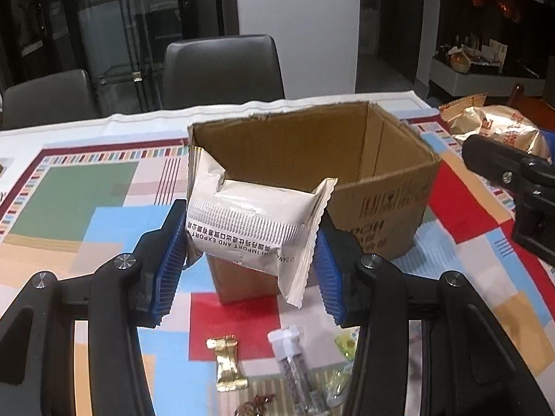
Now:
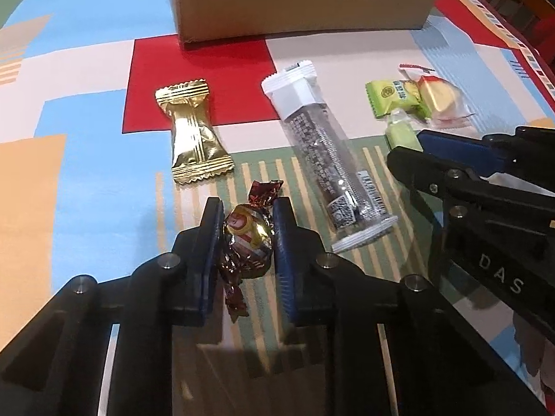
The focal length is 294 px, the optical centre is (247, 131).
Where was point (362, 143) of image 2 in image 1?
[324, 370]
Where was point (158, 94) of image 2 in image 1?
[208, 342]
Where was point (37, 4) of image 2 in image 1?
[109, 223]
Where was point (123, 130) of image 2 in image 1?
[189, 359]
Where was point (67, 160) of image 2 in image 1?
[157, 371]
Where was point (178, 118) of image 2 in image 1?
[219, 356]
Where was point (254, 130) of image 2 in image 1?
[262, 363]
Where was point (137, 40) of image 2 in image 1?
[193, 294]
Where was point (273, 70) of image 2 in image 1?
[278, 323]
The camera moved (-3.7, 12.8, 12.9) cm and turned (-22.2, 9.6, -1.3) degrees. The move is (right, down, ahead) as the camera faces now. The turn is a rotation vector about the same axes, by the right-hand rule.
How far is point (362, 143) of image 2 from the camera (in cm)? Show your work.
Match in image 1: (324, 370)
Lens distortion: too large to triangulate
Depth ≈ 15.8 cm
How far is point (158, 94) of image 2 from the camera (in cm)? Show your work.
Match in image 1: (208, 342)
Lens distortion: too large to triangulate
Depth ≈ 15.8 cm
